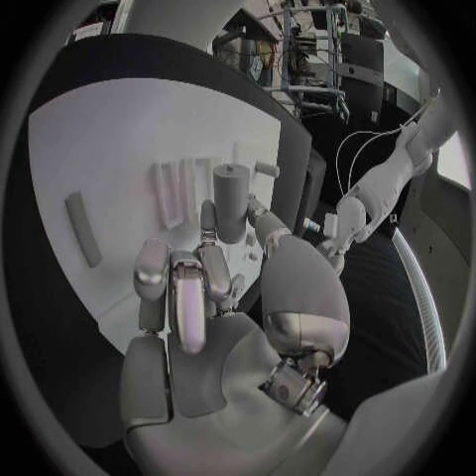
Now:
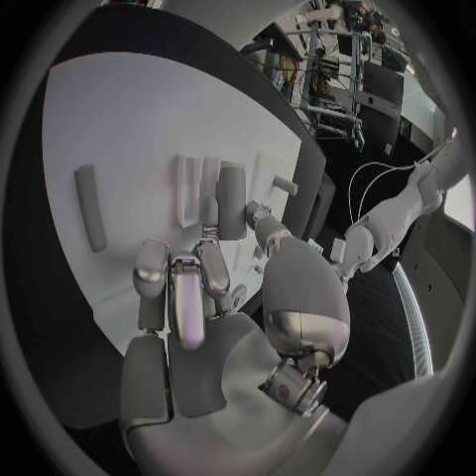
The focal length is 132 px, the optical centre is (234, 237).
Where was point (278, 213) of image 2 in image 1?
[266, 198]
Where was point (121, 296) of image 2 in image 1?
[122, 303]
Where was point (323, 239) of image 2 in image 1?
[318, 217]
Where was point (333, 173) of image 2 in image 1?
[321, 148]
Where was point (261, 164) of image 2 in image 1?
[240, 153]
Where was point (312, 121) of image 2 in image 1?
[295, 100]
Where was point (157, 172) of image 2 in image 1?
[139, 182]
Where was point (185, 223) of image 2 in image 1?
[172, 224]
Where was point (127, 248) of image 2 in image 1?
[122, 257]
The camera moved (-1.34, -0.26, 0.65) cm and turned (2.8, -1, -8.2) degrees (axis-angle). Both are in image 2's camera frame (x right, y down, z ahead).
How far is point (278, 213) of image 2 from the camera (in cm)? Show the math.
Same point in image 1: (266, 198)
Lens distortion: too large to triangulate
Depth ≈ 29.4 cm
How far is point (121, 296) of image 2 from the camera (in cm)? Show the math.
Same point in image 1: (122, 303)
Lens distortion: too large to triangulate
Depth ≈ 10.5 cm
